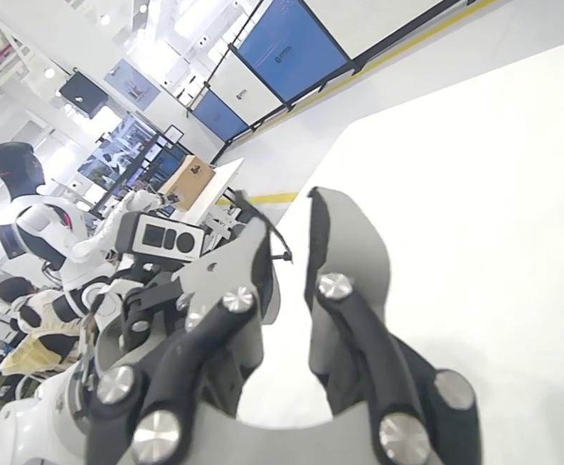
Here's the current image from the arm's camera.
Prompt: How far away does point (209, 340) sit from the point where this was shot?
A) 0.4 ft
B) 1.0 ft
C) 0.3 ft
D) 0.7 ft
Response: C

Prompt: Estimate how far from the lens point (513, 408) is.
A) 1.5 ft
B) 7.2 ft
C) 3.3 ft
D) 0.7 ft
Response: D

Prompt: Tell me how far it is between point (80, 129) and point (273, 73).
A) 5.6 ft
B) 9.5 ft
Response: B

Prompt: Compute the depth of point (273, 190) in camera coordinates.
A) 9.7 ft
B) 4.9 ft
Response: A

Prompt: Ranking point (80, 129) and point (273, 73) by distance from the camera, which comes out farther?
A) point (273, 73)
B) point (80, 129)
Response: B

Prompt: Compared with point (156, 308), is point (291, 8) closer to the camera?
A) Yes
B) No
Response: B

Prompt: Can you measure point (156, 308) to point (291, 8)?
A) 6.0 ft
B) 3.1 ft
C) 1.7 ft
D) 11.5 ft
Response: D

